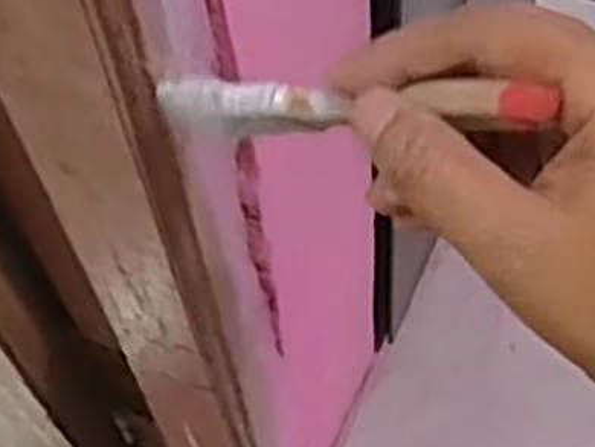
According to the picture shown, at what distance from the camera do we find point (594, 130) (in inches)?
10.17

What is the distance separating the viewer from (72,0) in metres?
0.35

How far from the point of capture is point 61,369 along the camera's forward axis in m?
0.65

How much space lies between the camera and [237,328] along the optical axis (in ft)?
1.86

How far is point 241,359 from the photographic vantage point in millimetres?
589

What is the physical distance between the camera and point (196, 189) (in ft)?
1.49

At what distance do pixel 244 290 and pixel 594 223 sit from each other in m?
0.32

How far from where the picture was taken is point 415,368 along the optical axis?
0.93 m

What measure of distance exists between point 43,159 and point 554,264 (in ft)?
0.83

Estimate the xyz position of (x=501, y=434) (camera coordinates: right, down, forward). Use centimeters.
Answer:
(17.4, 18.0, 90.8)

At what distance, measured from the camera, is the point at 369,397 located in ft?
3.06

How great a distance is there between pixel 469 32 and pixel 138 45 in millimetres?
134

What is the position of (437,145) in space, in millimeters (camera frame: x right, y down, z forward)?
(35, -19, 272)

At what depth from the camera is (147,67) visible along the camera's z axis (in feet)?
1.25

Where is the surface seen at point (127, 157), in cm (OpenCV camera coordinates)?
(-6.3, -2.4, 41.5)
